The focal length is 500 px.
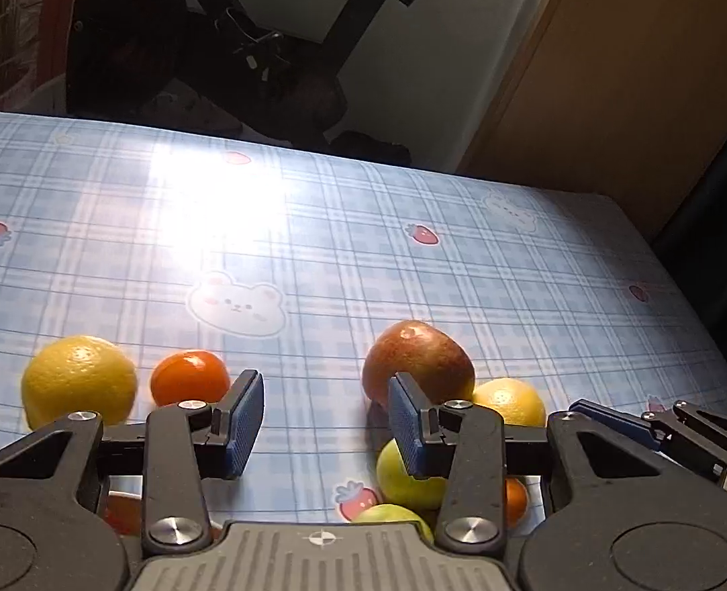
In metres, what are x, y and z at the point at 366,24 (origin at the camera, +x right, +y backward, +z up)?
(0.012, -0.844, 0.505)

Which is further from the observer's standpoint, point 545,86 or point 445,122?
point 445,122

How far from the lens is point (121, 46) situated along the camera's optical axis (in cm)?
93.3

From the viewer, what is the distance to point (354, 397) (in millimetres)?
306

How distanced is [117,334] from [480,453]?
254mm

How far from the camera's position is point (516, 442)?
9.7 cm

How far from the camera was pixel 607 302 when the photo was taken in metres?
0.467

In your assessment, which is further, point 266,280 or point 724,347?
point 724,347

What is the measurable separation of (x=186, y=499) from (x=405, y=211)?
405 millimetres

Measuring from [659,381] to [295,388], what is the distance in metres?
0.346

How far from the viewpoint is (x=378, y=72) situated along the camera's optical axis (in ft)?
3.773

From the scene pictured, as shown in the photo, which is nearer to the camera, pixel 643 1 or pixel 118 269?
pixel 118 269

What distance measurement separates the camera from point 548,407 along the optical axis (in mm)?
351

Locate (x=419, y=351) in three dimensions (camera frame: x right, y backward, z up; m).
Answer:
(0.030, -0.272, -0.031)

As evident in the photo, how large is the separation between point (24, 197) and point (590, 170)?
2.166 feet

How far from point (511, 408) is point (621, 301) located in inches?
11.11

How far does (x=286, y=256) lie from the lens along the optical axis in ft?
1.202

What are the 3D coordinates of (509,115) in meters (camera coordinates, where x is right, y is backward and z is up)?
(0.194, -0.606, 0.230)

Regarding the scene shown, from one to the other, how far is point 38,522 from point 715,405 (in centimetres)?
56.1

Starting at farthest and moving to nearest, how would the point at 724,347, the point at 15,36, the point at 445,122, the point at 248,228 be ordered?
the point at 445,122 > the point at 15,36 > the point at 724,347 > the point at 248,228

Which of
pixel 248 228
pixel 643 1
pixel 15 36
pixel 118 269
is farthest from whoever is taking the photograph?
pixel 15 36

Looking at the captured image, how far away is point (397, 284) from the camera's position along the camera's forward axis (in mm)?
384

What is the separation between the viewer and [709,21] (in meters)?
0.445
